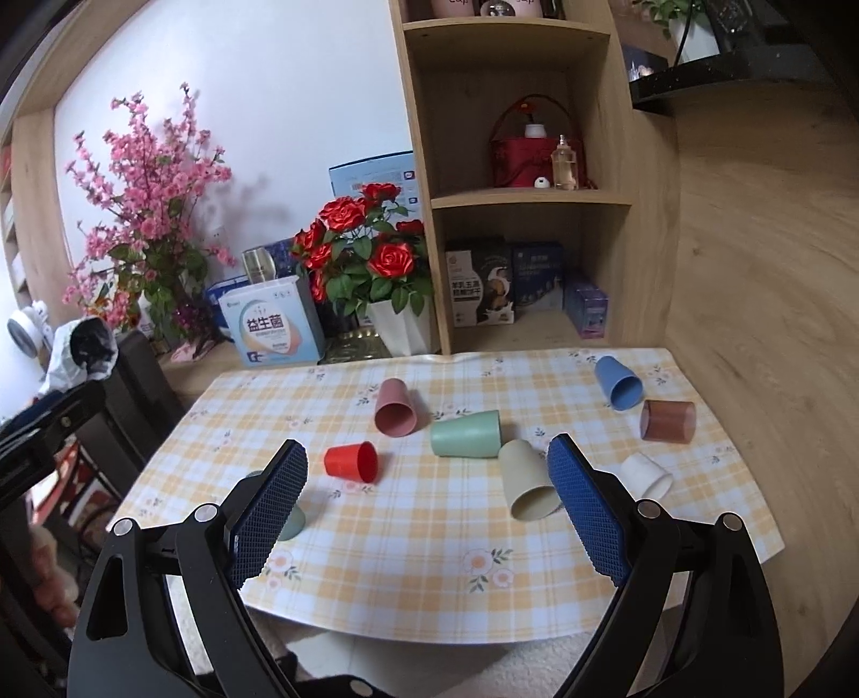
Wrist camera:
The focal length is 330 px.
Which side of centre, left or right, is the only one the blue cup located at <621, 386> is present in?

Right

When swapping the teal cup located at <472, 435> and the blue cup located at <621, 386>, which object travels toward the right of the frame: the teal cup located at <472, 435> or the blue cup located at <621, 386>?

The teal cup

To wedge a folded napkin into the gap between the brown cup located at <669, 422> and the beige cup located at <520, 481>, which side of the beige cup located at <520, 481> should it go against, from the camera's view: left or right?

Right

